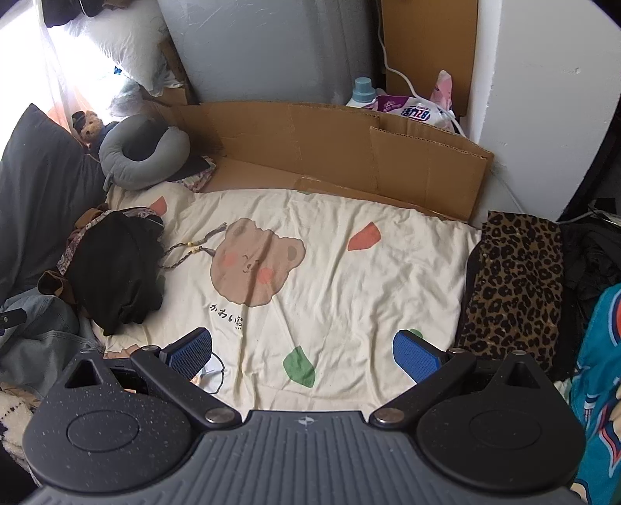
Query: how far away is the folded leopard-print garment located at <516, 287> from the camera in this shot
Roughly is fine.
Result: Close to 40 centimeters.
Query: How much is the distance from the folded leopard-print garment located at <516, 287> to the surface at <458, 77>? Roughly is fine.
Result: About 56 centimeters, straight-line.
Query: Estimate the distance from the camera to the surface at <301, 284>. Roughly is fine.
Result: Depth: 57 centimeters.
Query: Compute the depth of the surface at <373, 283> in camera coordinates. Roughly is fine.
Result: 54 centimeters.
